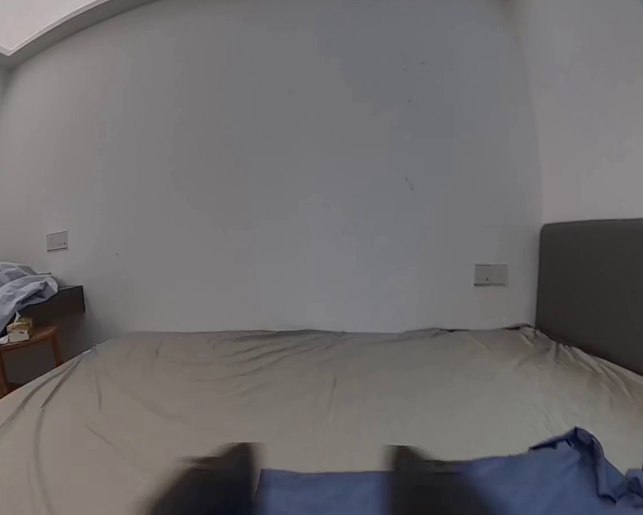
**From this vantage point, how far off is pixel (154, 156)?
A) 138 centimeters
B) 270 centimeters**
A

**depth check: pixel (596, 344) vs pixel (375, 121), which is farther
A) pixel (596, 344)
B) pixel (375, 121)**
B

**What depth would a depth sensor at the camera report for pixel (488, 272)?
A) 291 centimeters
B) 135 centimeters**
B

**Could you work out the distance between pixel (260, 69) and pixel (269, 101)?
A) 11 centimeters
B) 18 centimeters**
B

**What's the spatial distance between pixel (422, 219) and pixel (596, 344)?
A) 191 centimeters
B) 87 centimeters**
B

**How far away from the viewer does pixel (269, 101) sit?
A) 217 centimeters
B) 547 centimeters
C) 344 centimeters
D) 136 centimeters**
D

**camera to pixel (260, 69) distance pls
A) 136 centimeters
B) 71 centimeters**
A

